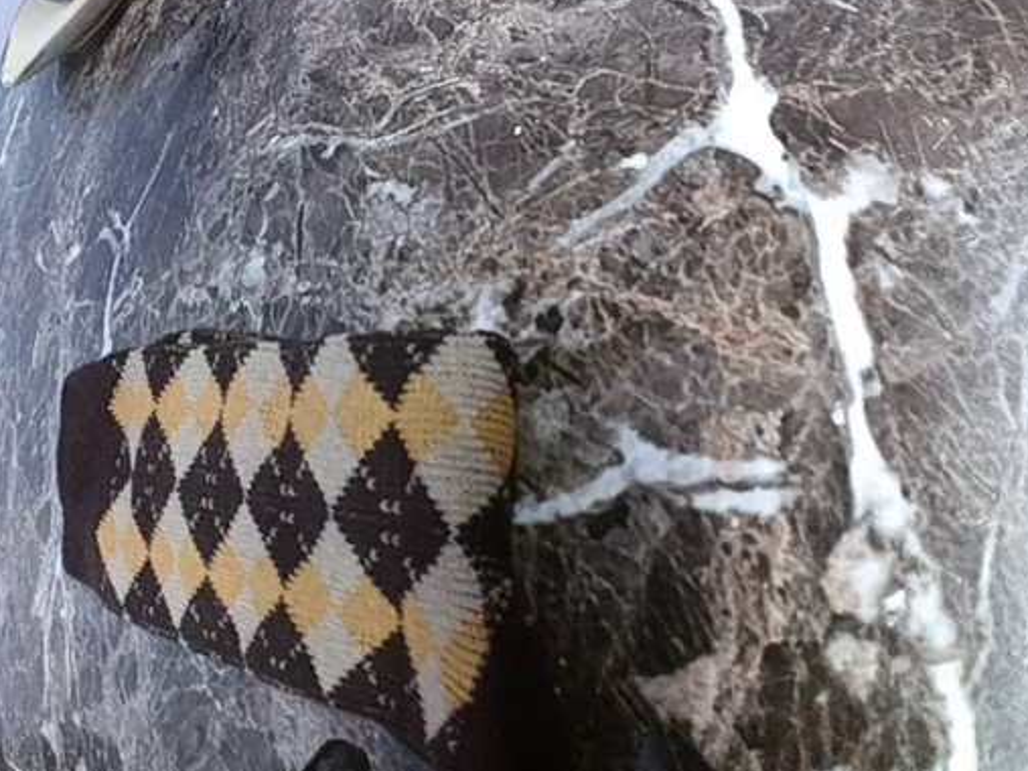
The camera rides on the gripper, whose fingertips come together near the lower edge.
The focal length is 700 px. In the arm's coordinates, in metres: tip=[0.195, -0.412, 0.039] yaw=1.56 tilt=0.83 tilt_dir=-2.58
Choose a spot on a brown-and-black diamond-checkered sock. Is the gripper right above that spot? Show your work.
Brown-and-black diamond-checkered sock: at (290, 508)
Spot straight below the gripper: (585, 722)
Offset right in the picture ≈ -0.058 m
Offset up in the picture ≈ 0.041 m
Picture right, in the arm's axes = (cos(yaw), sin(yaw)) = (cos(1.56), sin(1.56)) = (0.011, 1.000)
Picture up, in the arm's axes = (-sin(yaw), cos(yaw)) = (-1.000, 0.011)
Move = offset right × picture right + offset up × picture up = -0.058 × (0.011, 1.000) + 0.041 × (-1.000, 0.011) = (-0.042, -0.058) m
Target = tip + move = (0.195, -0.412) + (-0.042, -0.058) = (0.153, -0.470) m
Length of the move = √((-0.042)² + (-0.058)²) = 0.072 m
Lined up (within 0.02 m)? 0.072 ≥ 0.02, so no
